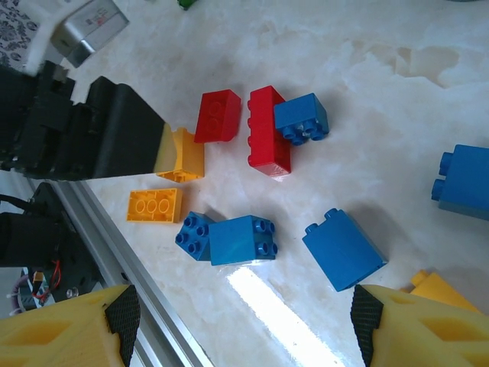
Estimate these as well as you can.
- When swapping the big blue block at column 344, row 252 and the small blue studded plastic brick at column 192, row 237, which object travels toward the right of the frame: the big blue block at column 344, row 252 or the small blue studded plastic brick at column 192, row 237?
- the small blue studded plastic brick
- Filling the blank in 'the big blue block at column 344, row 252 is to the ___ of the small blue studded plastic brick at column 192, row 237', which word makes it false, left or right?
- left
